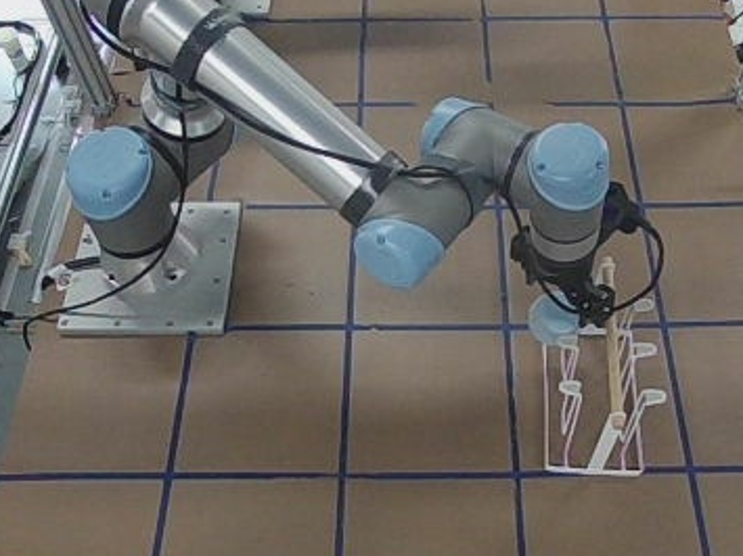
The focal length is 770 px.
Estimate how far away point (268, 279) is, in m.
1.226
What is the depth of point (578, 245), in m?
0.819
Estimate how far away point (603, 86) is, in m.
1.441
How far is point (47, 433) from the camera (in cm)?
109.0
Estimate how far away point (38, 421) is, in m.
1.103
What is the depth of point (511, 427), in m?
1.096
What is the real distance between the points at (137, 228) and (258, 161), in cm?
33.4
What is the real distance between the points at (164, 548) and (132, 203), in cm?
46.2
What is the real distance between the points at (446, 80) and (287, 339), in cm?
61.8
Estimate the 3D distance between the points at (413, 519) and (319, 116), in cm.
55.1
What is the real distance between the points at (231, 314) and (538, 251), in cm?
54.2
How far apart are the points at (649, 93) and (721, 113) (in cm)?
13.3
